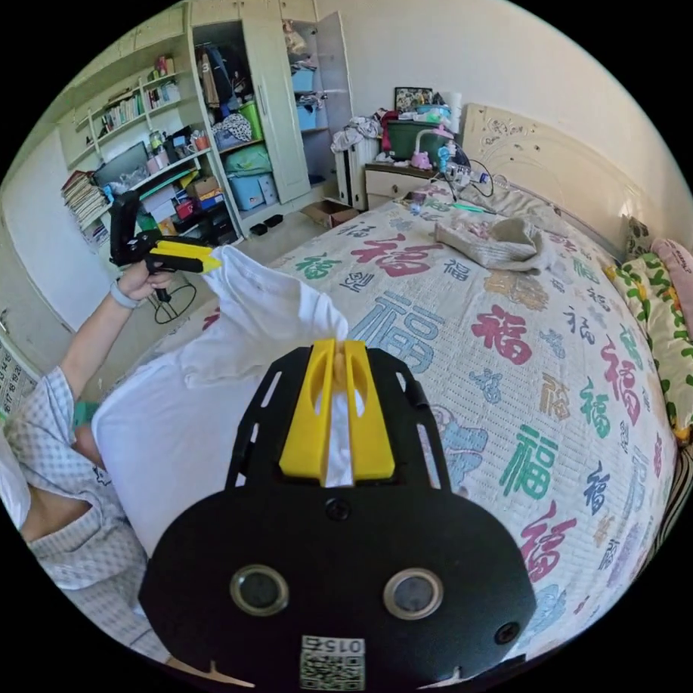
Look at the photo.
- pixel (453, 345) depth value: 0.33 metres.
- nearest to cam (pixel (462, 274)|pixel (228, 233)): Pixel (462, 274).
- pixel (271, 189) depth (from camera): 1.66 metres.
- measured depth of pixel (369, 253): 0.52 metres.
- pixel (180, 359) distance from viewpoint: 0.35 metres.
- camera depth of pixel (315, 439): 0.07 metres.
